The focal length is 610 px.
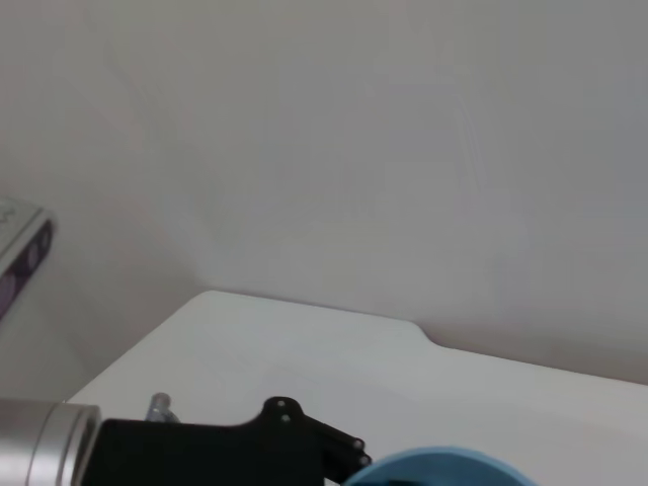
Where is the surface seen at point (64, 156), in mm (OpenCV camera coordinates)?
(-340, -112, 790)

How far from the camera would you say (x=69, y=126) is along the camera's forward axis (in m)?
0.74

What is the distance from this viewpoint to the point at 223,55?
1.692 ft

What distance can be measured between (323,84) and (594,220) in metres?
0.22

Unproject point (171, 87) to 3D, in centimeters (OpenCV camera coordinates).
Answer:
(-15.2, -15.0, 58.7)

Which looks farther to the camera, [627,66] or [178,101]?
[178,101]

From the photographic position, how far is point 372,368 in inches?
21.46

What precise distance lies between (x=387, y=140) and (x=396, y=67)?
0.207ft

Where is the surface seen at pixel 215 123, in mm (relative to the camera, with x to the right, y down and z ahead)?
(-110, -116, 584)

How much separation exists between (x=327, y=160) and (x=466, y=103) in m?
0.16

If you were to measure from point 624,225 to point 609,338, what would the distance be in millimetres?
101

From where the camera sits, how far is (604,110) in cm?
35.2

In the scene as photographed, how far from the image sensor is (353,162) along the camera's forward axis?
19.88 inches

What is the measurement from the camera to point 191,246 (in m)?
0.77

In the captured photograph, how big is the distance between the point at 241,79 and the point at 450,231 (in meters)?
0.22

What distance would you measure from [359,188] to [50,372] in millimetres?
909

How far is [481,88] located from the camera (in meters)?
0.38

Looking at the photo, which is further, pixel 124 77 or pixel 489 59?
pixel 124 77

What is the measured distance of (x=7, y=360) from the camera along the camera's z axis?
1122 mm

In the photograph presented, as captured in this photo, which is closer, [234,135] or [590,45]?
[590,45]

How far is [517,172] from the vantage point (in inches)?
15.89
